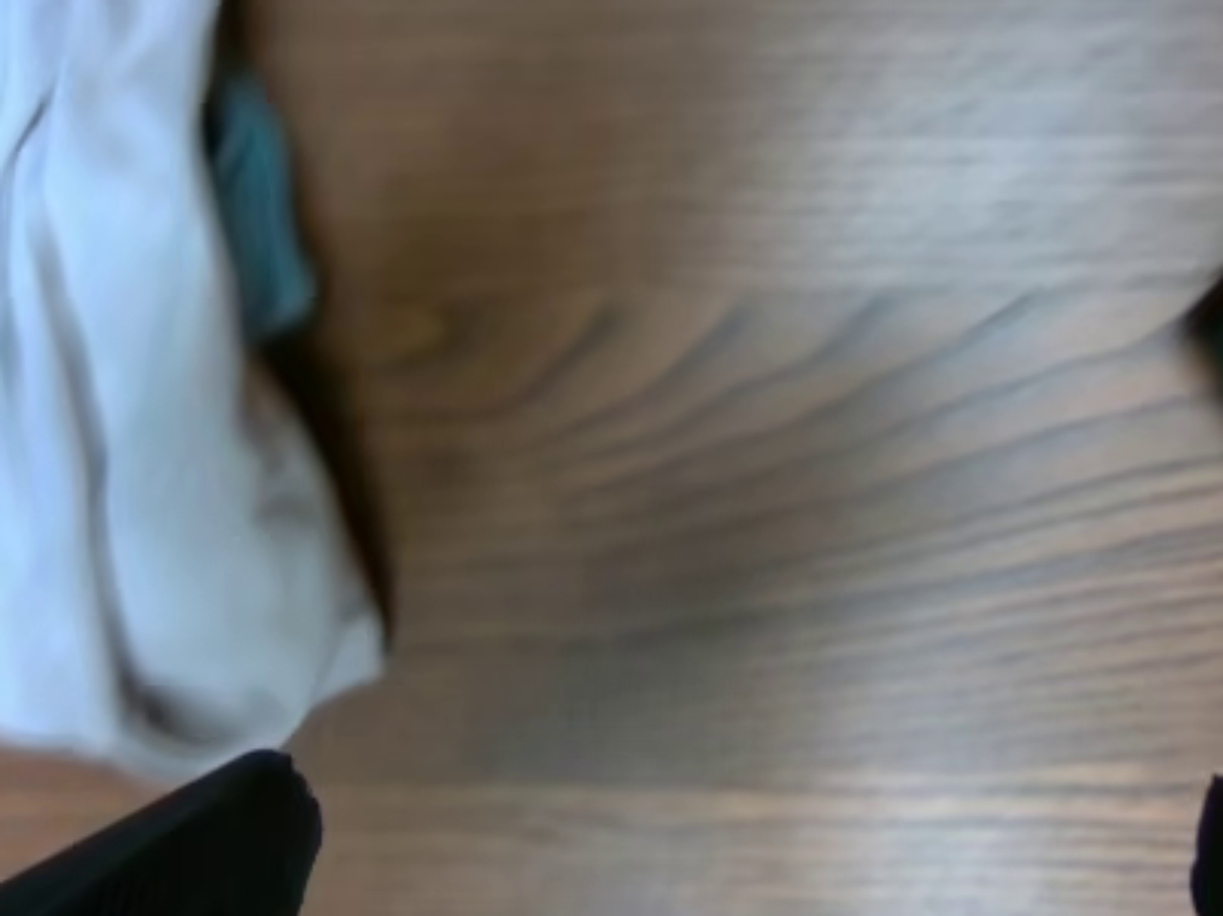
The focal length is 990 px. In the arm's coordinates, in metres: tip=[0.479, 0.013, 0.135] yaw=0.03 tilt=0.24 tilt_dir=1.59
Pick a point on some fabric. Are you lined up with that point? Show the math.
Fabric: pixel (141, 623)
Going straight down, the gripper lands at: (752, 476)
Error right in the picture ≈ -0.126 m
Error up in the picture ≈ -0.023 m
Picture right, in the arm's axes = (cos(yaw), sin(yaw)) = (cos(0.03), sin(0.03)) = (1.000, 0.030)
Picture up, in the arm's axes = (-sin(yaw), cos(yaw)) = (-0.030, 1.000)
Move = error right × picture right + error up × picture up = -0.126 × (1.000, 0.030) + (-0.023) × (-0.030, 1.000) = (-0.125, -0.027) m
Target = tip + move = (0.479, 0.013) + (-0.125, -0.027) = (0.354, -0.014) m
Distance to move = √((-0.125)² + (-0.027)²) = 0.128 m
Lined up (within 0.02 m)? 0.128 ≥ 0.02, so no
